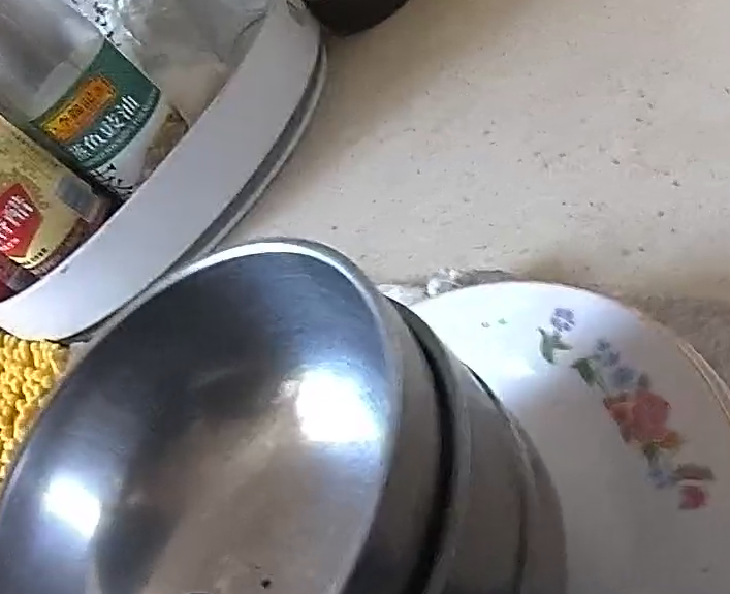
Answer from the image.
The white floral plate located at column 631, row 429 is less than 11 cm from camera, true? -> No
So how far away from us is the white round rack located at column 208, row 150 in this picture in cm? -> Approx. 39.4 cm
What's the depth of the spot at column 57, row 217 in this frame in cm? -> Approx. 39.1 cm
